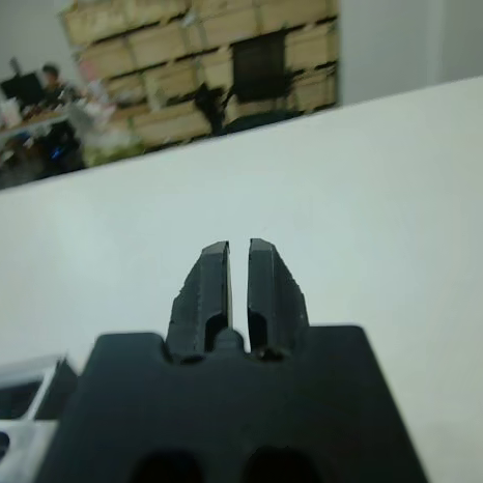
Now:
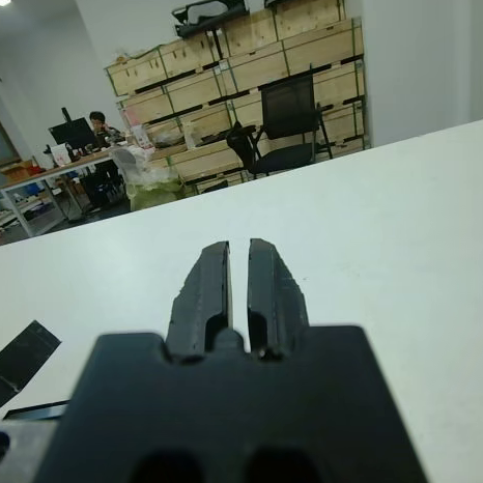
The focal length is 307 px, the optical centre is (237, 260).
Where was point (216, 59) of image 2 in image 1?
[182, 11]
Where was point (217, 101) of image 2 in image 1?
[183, 57]
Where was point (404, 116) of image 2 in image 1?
[375, 85]
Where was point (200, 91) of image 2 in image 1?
[165, 46]
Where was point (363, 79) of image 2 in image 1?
[336, 43]
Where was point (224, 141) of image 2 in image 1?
[191, 103]
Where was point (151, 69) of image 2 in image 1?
[112, 18]
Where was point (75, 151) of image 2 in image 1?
[26, 109]
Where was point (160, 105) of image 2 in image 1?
[121, 59]
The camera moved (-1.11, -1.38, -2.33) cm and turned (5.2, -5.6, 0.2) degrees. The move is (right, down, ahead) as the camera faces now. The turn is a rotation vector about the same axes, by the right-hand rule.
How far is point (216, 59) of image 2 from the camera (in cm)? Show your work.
Same point in image 1: (182, 11)
Lens distortion: small
With the camera's turn undone = (182, 11) rotated by (-5.2, 5.6, -0.2) degrees = (214, 57)
Disparity in x = 214 - 216 = -2 px, too small to triangulate
Depth by eye: about 228.2 cm
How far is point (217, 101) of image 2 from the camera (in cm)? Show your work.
Same point in image 1: (183, 57)
Lens distortion: small
With the camera's turn undone = (183, 57) rotated by (-5.2, 5.6, -0.2) degrees = (215, 97)
Disparity in y = 97 - 101 = -4 px, too small to triangulate
Depth by eye: about 241.2 cm
